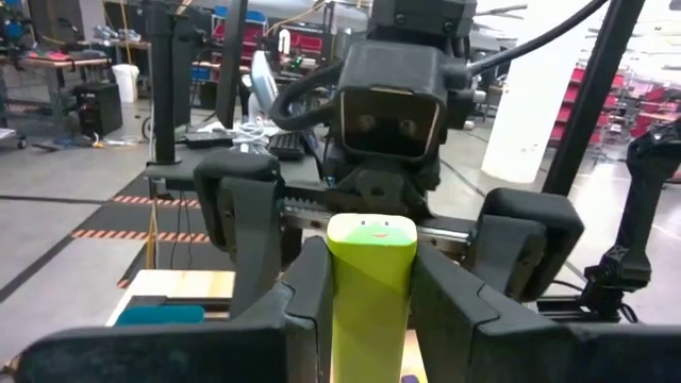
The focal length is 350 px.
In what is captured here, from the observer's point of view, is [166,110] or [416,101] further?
[166,110]

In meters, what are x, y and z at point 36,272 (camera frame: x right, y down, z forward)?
(-1.692, 0.430, 1.879)

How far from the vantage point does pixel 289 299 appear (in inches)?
2.65

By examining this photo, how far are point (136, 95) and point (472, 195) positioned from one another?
4.505m

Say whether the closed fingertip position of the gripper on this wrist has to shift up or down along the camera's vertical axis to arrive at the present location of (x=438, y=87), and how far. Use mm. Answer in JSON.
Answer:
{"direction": "up", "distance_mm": 63}

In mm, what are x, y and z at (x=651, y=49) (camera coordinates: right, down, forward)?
(3425, -1616, 3792)

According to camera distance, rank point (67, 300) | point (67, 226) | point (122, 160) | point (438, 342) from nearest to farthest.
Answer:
point (438, 342), point (67, 300), point (67, 226), point (122, 160)

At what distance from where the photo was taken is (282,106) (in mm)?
218

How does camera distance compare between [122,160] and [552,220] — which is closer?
[552,220]

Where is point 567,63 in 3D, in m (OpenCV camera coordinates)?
(2.250, -1.321, 3.421)

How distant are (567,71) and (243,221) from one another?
4.223m

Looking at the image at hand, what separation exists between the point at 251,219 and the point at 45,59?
514.0 centimetres

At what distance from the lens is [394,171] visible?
0.566ft

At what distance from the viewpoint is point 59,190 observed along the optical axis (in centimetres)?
277.8

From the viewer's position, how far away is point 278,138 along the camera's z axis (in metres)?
1.074

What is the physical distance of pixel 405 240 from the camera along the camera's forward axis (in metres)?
0.093

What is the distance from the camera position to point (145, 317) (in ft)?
1.816

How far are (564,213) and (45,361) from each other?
0.566 ft

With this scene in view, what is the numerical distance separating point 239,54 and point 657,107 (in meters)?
4.851

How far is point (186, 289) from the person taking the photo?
2.277ft

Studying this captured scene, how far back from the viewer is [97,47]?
4.441 meters

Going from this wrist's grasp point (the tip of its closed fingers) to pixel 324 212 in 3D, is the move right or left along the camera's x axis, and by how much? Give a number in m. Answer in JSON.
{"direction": "left", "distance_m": 0.020}

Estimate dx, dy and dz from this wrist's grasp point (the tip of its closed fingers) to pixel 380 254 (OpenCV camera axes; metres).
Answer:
(0.000, -0.003, -0.016)

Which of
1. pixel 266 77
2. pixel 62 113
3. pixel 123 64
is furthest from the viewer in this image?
pixel 123 64

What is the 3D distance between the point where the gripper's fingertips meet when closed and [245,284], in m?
0.062

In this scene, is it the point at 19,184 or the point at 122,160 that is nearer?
the point at 19,184

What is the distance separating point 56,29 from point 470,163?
544.4 centimetres
